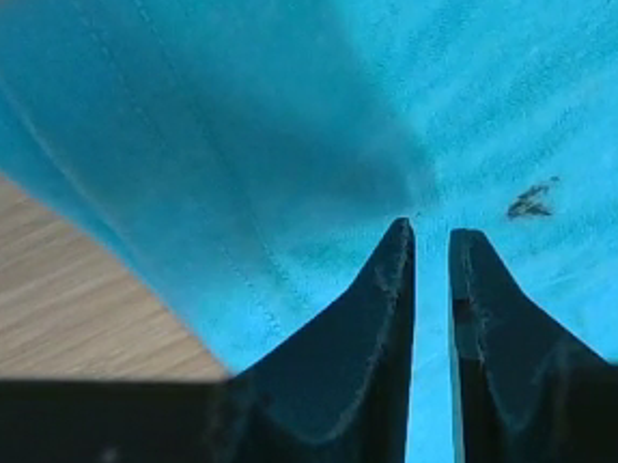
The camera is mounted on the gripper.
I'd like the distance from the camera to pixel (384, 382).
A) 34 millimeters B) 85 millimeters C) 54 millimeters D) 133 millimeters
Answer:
B)
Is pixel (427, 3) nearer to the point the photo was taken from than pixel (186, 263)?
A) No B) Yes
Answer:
B)
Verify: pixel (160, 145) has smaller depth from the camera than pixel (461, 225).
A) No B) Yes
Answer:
B)
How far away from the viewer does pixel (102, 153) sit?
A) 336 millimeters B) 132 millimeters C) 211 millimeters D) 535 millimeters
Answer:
B)
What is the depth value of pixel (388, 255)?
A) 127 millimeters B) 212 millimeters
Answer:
A)
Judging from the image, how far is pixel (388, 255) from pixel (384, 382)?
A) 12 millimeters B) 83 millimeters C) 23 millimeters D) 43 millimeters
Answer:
D)
